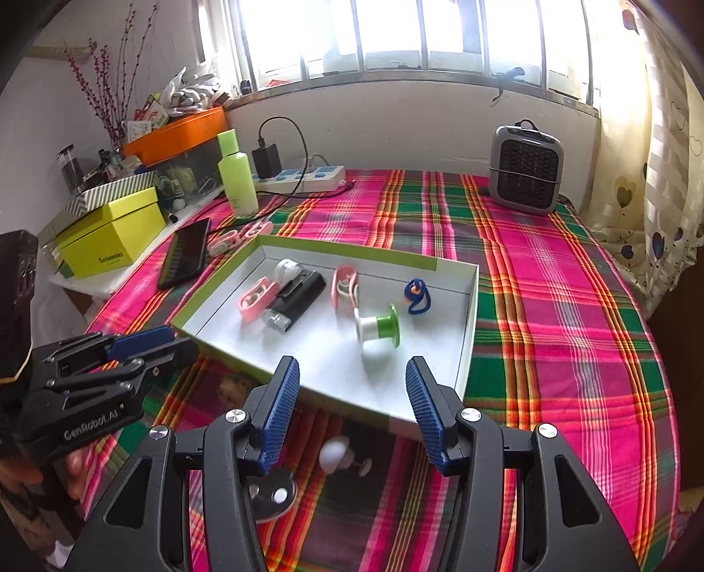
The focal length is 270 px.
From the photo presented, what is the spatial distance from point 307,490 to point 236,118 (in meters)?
0.779

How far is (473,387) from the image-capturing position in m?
0.174

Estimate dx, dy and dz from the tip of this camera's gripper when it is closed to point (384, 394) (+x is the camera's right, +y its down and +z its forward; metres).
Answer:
(0.023, 0.033, 0.051)

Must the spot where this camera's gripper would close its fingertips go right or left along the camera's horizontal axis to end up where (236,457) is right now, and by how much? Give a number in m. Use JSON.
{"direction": "left", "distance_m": 0.032}

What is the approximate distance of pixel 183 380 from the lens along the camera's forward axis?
20.4 centimetres

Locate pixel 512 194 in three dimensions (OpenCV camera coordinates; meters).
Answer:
(0.247, -0.154, 0.338)

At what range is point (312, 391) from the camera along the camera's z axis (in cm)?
15.5

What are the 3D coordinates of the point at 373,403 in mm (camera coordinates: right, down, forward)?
(16, 75, 177)

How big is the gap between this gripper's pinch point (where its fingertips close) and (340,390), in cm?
6.7

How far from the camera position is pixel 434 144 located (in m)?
0.521

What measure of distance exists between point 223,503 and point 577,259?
1.326 feet

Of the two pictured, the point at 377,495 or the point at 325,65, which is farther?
the point at 325,65

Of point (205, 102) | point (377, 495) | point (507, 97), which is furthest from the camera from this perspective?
point (205, 102)

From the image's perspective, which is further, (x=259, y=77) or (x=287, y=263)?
(x=259, y=77)

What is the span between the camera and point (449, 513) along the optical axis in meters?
0.115

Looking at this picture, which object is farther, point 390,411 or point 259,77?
point 259,77

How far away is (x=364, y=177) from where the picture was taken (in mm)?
492

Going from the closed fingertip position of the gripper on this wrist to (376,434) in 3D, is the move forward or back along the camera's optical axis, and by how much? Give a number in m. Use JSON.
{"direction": "forward", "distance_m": 0.031}

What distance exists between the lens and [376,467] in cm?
14.5

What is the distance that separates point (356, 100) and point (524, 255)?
48.8 centimetres

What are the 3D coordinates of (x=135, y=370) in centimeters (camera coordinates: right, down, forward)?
(-11.5, 4.0, 10.7)

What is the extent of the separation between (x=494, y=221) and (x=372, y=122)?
0.376 metres

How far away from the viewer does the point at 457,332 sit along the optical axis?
0.210m

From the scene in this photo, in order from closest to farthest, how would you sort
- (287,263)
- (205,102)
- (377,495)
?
1. (377,495)
2. (287,263)
3. (205,102)

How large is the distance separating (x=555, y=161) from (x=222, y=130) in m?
0.710

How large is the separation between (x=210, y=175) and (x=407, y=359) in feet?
2.165

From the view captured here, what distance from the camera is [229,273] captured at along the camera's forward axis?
0.269 metres
